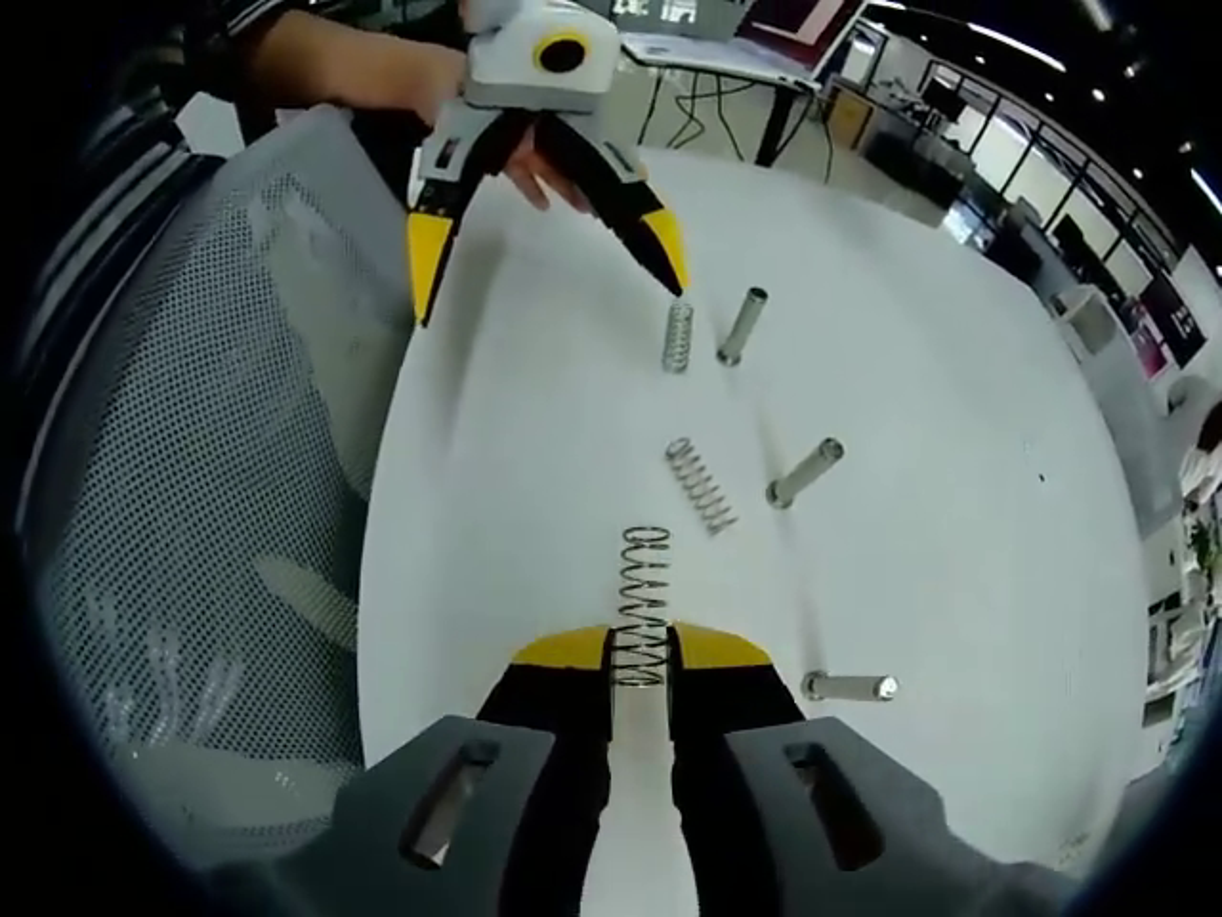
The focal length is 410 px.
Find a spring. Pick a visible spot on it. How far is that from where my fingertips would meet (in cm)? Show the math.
Where the fingertips would meet: pixel (639, 637), depth: about 12.5 cm
Spring: pixel (715, 511), depth: about 20.4 cm
Ahead = object depth - fingertip depth = 20.4 - 12.5 = 7.9 cm
Right of the fingertips: about 4.1 cm
Down from the fingertips: about -3.2 cm
Distance = sqrt(ahead^2 + right^2 + down^2) = sqrt(7.9^2 + 4.1^2 + (-3.2)^2) = 9.5 cm
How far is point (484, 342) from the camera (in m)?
0.239
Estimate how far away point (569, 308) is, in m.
0.261
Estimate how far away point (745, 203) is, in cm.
37.8
